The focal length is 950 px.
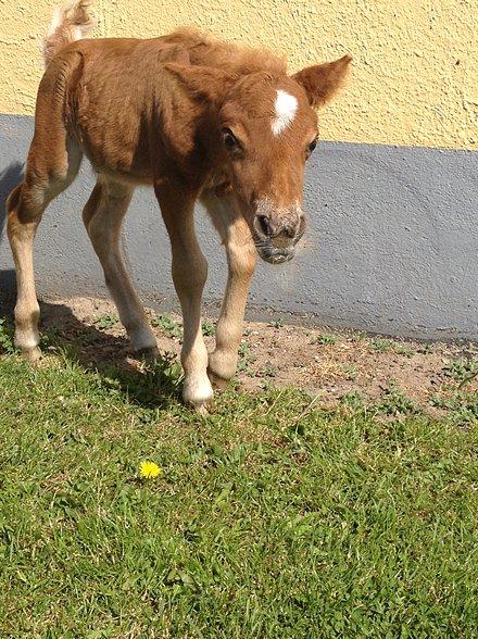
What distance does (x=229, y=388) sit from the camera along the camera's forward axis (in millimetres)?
4408

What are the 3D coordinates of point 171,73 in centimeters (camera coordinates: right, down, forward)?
(-27, -98, 376)

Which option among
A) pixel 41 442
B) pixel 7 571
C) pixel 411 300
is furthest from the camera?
pixel 411 300

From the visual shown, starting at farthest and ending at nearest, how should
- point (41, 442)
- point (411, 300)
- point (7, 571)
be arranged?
point (411, 300)
point (41, 442)
point (7, 571)

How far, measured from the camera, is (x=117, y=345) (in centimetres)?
524

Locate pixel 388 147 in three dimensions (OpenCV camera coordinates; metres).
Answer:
(0.80, -0.92, 5.05)

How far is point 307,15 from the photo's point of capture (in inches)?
197

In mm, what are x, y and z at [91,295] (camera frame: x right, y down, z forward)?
(-904, -153, 5893)

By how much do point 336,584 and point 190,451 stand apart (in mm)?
1022

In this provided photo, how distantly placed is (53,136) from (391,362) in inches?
81.5

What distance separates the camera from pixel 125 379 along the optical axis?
463 cm

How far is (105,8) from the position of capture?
538cm

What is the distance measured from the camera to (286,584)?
3065 mm

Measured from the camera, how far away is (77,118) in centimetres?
455

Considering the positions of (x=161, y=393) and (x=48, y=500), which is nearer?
(x=48, y=500)

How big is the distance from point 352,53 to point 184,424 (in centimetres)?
222

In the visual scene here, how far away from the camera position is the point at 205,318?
18.1ft

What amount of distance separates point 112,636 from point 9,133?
3692 millimetres

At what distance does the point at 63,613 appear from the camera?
9.66 feet

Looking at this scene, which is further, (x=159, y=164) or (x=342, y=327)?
(x=342, y=327)

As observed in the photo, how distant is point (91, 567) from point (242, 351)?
2096mm

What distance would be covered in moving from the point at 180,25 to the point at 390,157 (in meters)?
1.39

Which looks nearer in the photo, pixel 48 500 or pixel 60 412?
pixel 48 500
